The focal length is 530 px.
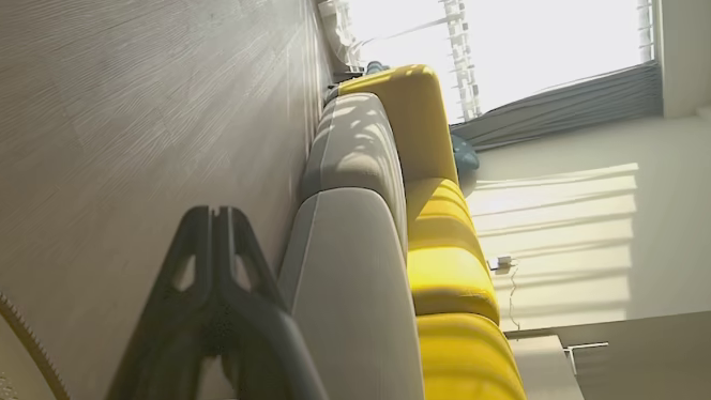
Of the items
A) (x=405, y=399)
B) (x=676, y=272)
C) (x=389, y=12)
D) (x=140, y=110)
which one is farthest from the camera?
(x=389, y=12)

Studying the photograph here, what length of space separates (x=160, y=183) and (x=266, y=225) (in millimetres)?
612

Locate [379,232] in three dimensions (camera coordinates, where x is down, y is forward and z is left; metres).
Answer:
(0.094, 1.632, -0.064)

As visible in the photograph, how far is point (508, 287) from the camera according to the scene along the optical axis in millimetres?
2596

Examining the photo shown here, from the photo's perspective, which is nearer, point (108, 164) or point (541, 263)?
point (108, 164)

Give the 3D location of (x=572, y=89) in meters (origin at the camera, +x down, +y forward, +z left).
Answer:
(-0.761, 3.866, -1.425)

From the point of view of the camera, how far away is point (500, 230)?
3.007 metres

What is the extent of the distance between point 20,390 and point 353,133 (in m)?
1.918

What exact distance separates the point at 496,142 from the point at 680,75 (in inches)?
47.66

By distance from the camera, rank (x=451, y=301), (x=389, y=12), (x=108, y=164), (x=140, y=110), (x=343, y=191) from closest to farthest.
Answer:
(x=108, y=164) < (x=140, y=110) < (x=343, y=191) < (x=451, y=301) < (x=389, y=12)

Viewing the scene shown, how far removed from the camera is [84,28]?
774 millimetres

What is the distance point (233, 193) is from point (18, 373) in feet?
3.099

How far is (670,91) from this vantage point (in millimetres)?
3917

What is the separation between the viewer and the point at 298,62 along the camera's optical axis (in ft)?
8.283

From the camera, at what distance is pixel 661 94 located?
3.946 metres

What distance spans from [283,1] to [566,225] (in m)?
1.847

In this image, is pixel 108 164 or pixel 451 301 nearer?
pixel 108 164

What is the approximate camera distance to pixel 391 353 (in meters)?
1.193

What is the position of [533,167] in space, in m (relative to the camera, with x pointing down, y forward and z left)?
(-0.219, 3.612, -1.089)

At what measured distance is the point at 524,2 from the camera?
368.0 centimetres

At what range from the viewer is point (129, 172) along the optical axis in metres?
0.847

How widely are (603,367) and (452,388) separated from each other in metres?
1.006

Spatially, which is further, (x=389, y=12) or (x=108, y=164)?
(x=389, y=12)
